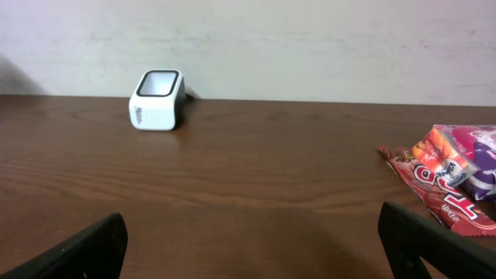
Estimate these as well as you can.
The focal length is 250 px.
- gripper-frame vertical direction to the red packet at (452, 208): down
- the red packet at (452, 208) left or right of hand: right
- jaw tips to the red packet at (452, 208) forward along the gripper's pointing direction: 15.8 centimeters
